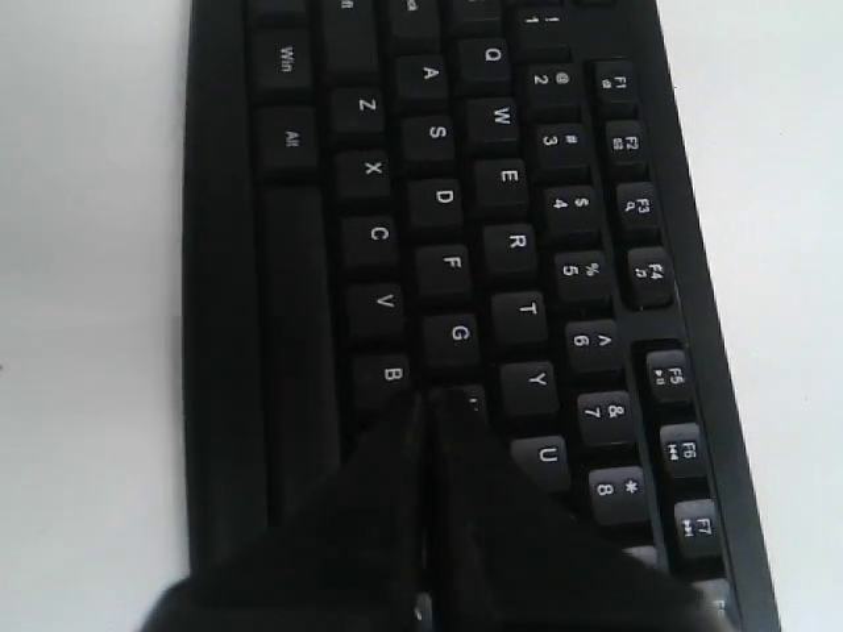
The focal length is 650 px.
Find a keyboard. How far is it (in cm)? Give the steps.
Position in the image: (440, 198)
Edges: (185, 316), (715, 316)
Span in the image = 715 - 185 = 530 px
Actual span ≈ 14.4 cm
Depth = focal length · actual span / span in the image = 650 · 14.4 / 530 = 17.7 cm
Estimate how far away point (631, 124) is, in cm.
18.7
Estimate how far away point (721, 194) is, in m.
0.21
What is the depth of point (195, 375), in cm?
16.8
